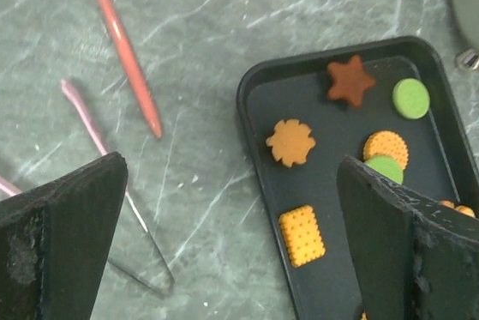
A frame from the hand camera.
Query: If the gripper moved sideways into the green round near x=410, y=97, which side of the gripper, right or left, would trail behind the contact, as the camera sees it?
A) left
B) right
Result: A) left
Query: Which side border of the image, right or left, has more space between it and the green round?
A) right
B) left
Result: B) left
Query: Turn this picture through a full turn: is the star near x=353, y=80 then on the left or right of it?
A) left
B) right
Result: B) right
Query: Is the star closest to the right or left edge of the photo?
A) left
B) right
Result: B) right
